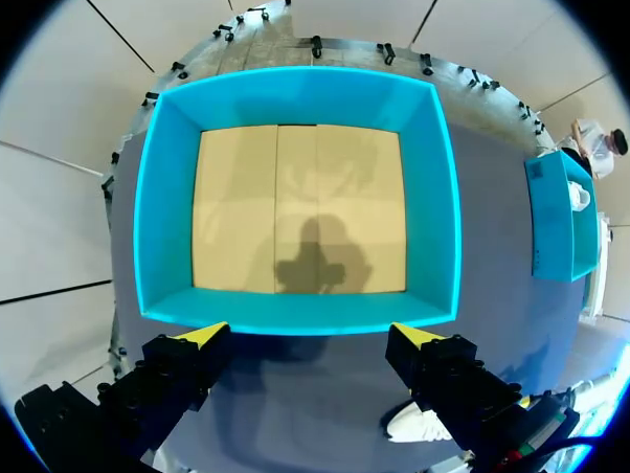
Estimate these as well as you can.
Along the camera's viewing axis, the surface at <325, 277> is 34 centimetres out.
Relative to the camera, the surface at <465, 263> sits at a depth of 35 centimetres.
Comparing the surface at <402, 313> and the surface at <280, 407>, the smaller distance from the camera belongs to the surface at <402, 313>.
The photo places the surface at <270, 401> at a depth of 33 centimetres.
The z-distance from the camera to the surface at <450, 86> is 116 centimetres.
By my estimate, the surface at <366, 218> is 34 centimetres from the camera.
